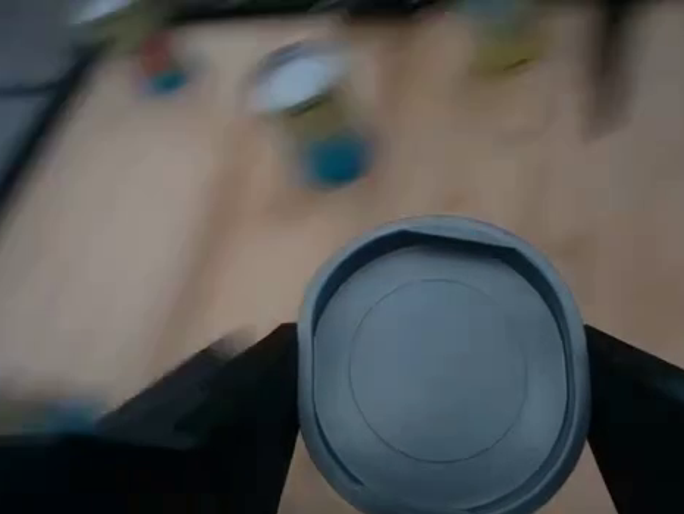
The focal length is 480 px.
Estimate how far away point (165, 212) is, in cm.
45.0
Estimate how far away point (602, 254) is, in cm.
34.6
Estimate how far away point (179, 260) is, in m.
0.421
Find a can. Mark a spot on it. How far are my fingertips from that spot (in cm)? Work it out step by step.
Where the fingertips would meet: at (445, 352), depth ≈ 11.0 cm
Can: at (301, 96), depth ≈ 33.8 cm
Forward = object depth − fingertip depth = 33.8 − 11.0 = 22.8 cm
Right of the fingertips ≈ -8.1 cm
Down from the fingertips ≈ -14.3 cm
Total distance = √(forward² + right² + down²) = √(22.8² + (-8.1)² + (-14.3)²) = 28.1 cm
